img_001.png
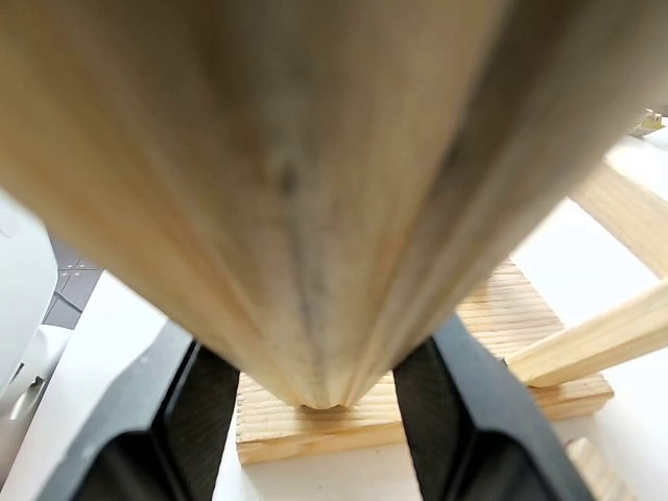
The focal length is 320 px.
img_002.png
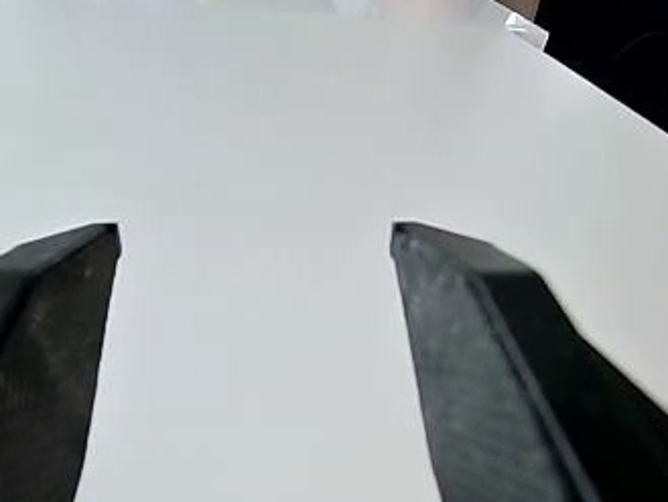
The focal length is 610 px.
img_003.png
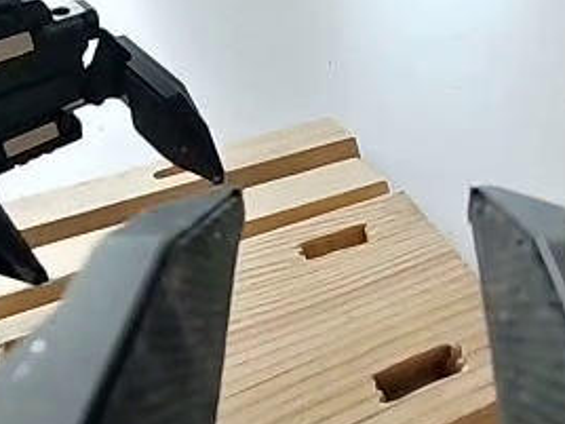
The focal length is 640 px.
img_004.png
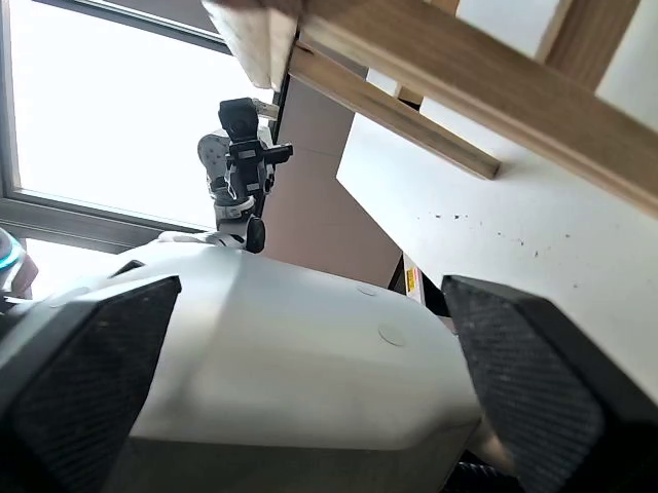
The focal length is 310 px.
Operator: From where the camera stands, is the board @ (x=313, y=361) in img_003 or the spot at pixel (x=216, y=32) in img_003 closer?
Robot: the board @ (x=313, y=361) in img_003
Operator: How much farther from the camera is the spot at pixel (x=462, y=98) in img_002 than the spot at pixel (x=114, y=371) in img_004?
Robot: 14.3 in
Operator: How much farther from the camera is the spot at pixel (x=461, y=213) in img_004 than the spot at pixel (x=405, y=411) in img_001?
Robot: 10.5 in
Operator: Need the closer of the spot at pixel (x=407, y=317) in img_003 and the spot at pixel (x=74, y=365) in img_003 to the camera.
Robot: the spot at pixel (x=74, y=365) in img_003
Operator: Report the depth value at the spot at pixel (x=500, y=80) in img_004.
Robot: approximately 4.3 in
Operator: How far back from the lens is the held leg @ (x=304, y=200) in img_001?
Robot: approximately 1.8 in
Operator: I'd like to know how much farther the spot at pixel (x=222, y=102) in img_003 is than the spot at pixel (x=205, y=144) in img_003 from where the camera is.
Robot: approximately 9.8 in
